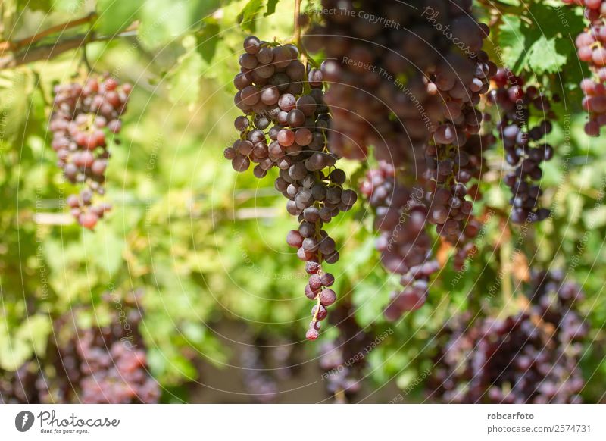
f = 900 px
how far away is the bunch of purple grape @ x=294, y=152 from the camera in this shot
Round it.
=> 77 cm.
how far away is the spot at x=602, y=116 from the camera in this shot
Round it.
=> 84 cm.
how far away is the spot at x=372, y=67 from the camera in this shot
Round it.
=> 71 cm.
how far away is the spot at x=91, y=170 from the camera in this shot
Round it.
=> 106 cm.
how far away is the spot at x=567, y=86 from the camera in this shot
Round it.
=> 93 cm.
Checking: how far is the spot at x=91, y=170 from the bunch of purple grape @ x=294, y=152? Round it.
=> 38 cm.
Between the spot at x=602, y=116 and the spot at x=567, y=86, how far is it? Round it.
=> 9 cm.
